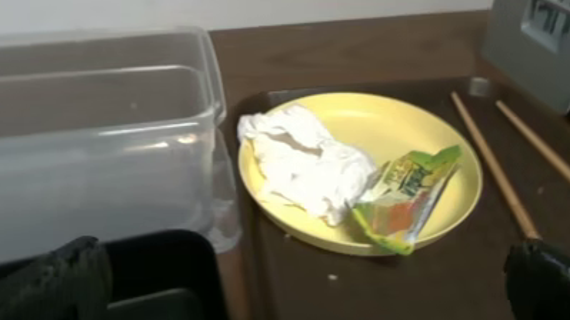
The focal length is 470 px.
which way from the jaws is the rice grain at (333, 277) in the image, right or left?
Answer: right
Which is it in the photo: is the tub at (17, 142) up or down from the rice grain at (333, 277)?
Answer: up
Which direction, right or left, would a robot push the tub at (17, 142) to get it to the rice grain at (333, 277)?
Answer: right
Compared with the tub at (17, 142), which side is the plate at (420, 135) on in the image, left or right?
Answer: right
